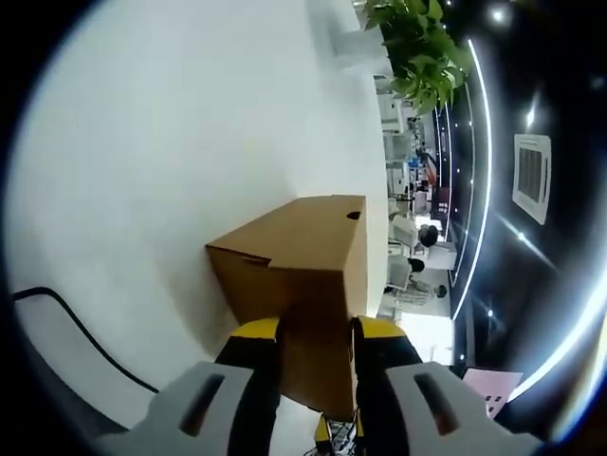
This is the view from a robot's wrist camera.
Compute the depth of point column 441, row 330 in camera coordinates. Roughly 4.24 m
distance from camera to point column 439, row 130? Roughly 5.02 m
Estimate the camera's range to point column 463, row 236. Roughly 4.94 m
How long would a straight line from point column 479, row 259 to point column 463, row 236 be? Roughly 1.73 m
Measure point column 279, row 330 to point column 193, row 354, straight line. Roughly 0.10 m
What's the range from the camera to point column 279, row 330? Roughly 0.11 m
